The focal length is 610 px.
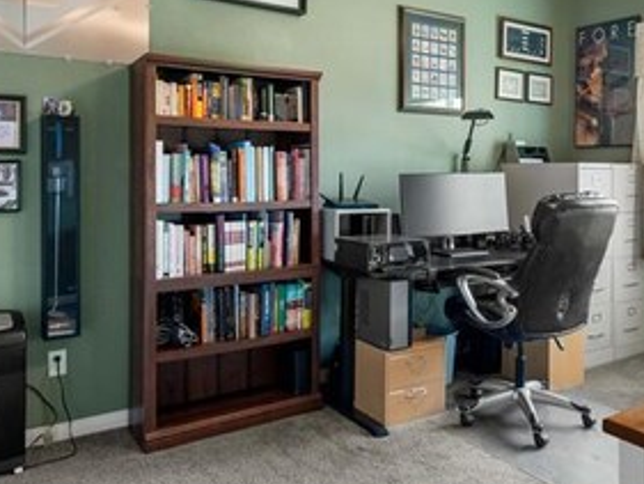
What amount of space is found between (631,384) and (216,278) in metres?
2.45

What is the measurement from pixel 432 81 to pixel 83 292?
2358 millimetres

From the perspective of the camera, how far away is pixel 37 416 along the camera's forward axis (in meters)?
2.92

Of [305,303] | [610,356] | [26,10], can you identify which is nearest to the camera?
[26,10]

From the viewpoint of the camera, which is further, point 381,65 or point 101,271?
point 381,65

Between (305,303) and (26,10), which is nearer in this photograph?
(26,10)

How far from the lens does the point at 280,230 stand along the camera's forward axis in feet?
10.1

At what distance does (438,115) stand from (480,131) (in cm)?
39

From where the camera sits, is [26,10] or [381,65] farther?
[381,65]

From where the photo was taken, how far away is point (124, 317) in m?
3.07

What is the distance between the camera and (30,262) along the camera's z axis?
2829 mm

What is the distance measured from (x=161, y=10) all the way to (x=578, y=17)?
3.12 m

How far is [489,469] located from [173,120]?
6.58 feet

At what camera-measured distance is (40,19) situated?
2.72 meters

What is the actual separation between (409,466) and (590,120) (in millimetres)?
2920

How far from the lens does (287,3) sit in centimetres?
326

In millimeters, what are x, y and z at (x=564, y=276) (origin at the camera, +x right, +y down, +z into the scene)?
(1108, 144, 2710)

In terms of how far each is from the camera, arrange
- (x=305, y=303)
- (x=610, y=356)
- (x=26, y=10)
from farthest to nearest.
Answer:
(x=610, y=356) > (x=305, y=303) > (x=26, y=10)

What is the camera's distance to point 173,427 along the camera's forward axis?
113 inches

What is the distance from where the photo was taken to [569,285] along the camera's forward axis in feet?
9.06

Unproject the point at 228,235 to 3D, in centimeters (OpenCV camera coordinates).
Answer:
(-43, -5, 294)

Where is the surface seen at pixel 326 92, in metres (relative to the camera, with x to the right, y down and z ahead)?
(0.04, -0.88, 3.47)

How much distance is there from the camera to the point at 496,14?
4038mm
